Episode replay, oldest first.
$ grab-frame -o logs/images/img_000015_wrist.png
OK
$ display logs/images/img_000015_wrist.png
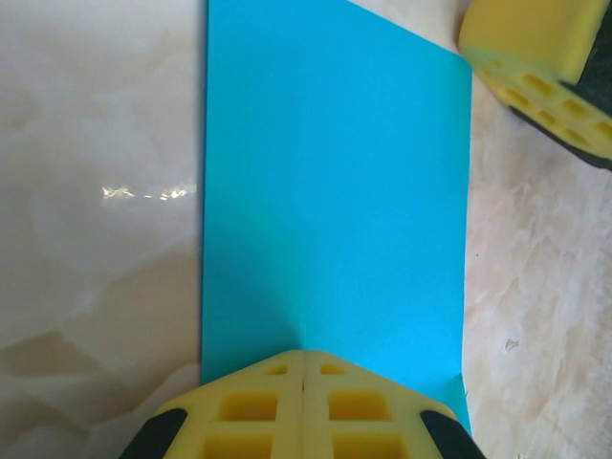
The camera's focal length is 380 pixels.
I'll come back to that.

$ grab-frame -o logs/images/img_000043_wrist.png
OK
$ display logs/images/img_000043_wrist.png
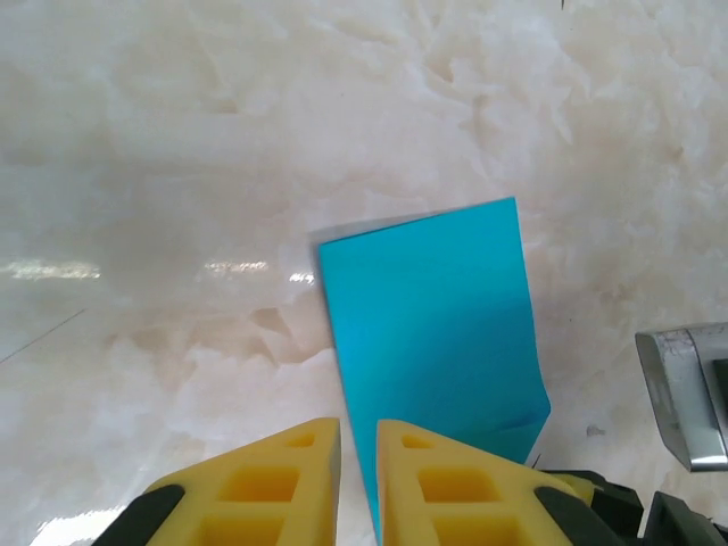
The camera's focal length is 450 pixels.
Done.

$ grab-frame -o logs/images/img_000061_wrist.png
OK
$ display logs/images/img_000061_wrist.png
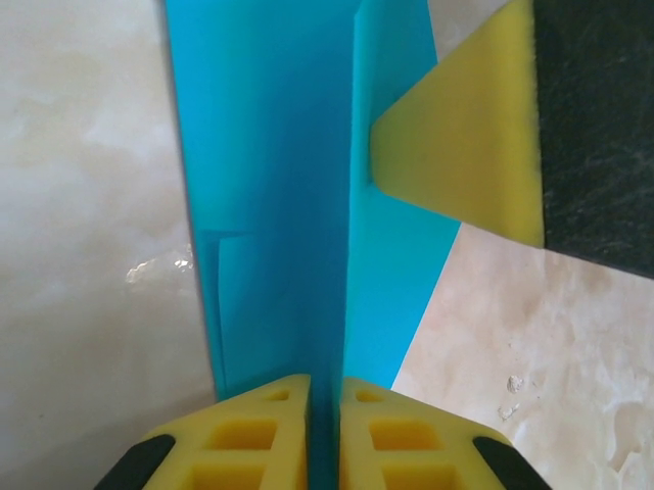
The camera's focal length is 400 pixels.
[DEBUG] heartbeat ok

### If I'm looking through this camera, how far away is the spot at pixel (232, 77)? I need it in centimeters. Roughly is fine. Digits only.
10

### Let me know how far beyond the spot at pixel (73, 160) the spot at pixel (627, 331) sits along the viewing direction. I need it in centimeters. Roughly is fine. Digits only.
13

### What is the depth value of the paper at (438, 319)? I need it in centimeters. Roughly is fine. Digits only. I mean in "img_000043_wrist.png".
18

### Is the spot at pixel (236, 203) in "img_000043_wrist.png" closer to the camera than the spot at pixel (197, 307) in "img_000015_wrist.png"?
no

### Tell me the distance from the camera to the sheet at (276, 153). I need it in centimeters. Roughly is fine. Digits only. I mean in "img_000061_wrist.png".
10

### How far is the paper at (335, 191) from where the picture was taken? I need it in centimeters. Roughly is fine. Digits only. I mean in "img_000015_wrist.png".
9

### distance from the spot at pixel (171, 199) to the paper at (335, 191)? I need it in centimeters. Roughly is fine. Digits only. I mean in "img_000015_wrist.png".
4

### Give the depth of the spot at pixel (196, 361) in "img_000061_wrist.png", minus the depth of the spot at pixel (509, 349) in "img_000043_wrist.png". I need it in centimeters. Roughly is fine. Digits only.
-11

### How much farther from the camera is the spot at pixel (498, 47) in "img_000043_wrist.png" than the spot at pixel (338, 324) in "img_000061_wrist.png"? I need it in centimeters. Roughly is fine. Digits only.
8

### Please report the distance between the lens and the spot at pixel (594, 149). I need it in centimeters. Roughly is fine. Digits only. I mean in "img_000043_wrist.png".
21

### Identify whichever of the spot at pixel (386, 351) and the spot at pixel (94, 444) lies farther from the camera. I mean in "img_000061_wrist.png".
spot at pixel (386, 351)

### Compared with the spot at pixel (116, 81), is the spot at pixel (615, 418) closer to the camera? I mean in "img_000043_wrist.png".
no

